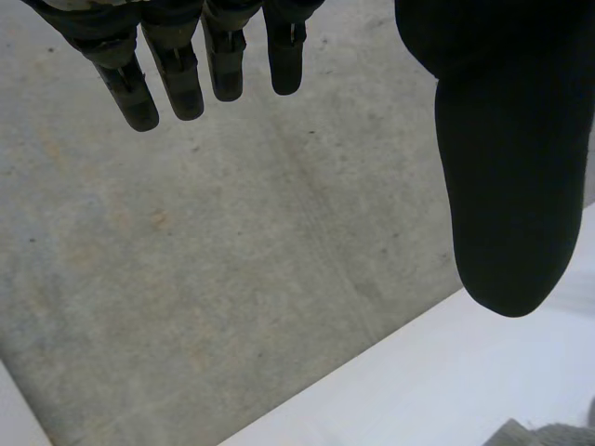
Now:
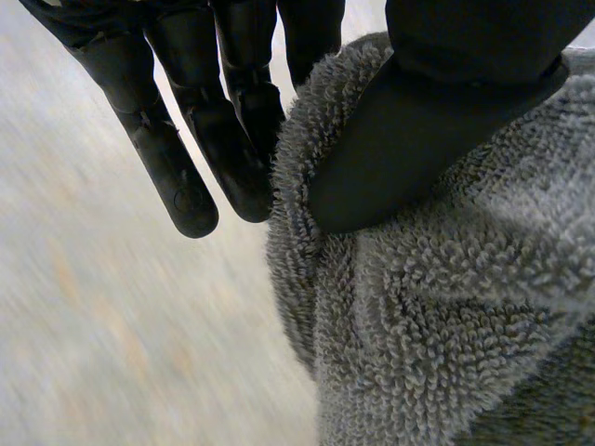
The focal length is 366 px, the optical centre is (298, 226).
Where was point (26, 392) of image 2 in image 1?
[35, 235]
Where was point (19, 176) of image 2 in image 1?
out of view
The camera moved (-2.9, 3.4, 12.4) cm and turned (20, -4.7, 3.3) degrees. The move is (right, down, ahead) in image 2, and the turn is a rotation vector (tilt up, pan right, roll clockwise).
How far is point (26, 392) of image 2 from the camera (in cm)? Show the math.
In image 1: (35, 235)
Lens distortion: small
With the camera's turn undone = (35, 235) rotated by (-20, 4.7, -3.3) degrees = (65, 380)
Disparity in x = 65 - 26 = 39 px
Pixels from centre = 65 - 298 = -233 px
Depth = (focal length · move right - pixels from centre · move ahead) / disparity = (366 · (-2.9) - (-233) · 12.4) / 39 = (-1061.4 - (-2889.2)) / 39 = 1827.8 / 39 = 46.9 cm
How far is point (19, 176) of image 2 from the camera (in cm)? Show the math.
In image 1: out of view, so can't triangulate
Depth ≈ 58.0 cm
